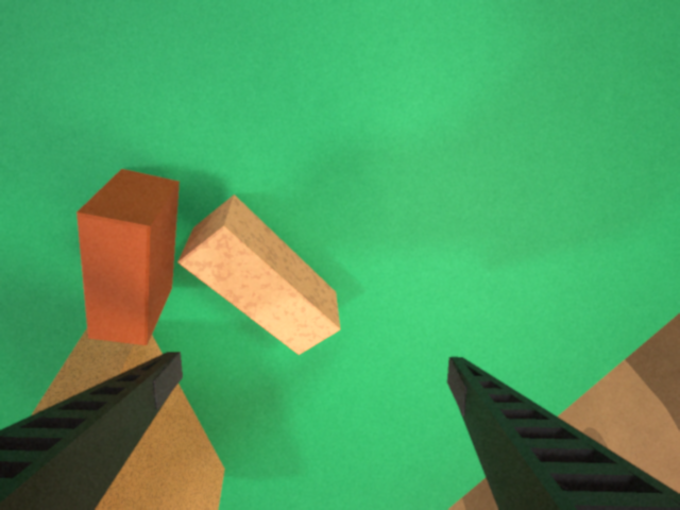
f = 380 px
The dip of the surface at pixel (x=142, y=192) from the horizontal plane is 90 deg.
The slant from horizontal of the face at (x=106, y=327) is 0 deg.
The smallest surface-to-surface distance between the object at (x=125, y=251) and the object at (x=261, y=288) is 0.7 cm.
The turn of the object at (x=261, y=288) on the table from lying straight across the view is 53 deg.
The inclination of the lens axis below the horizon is 55 deg.
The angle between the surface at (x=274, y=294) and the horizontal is 0 deg.
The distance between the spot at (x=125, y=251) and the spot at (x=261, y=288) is 4.8 cm.
